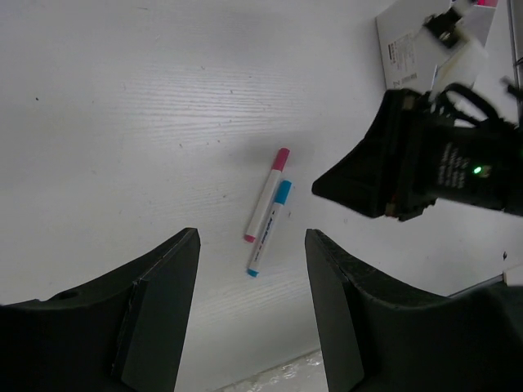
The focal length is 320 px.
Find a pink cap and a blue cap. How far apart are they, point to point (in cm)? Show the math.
Pink cap: pixel (282, 157), depth ~ 39.6 cm
Blue cap: pixel (283, 189), depth ~ 39.7 cm
Offset across the image ~ 4.0 cm
Depth offset = 39.7 - 39.6 = 0.1 cm
Distance = sqrt(offset across the image**2 + depth offset**2) = sqrt(4.0**2 + 0.1**2) = 4.0 cm
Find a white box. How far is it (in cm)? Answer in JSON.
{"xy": [411, 57], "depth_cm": 42.9}
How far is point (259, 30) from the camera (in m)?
0.392
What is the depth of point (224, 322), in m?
0.365
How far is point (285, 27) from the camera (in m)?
0.408
